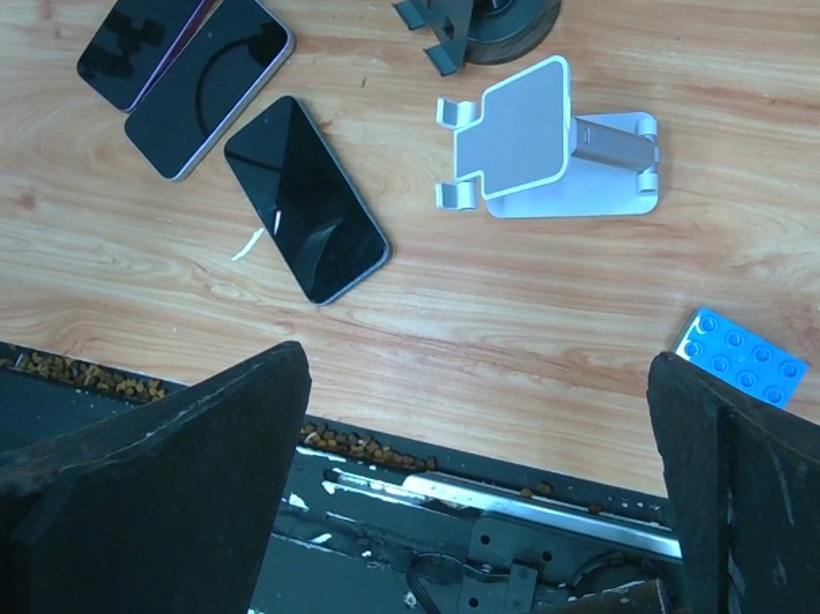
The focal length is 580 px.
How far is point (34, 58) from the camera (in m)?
0.479
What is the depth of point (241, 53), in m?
0.430
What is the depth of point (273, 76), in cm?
43.2
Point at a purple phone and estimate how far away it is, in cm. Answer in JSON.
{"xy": [147, 27], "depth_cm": 44.8}
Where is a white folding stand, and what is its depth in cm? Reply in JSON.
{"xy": [561, 165], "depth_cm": 28.4}
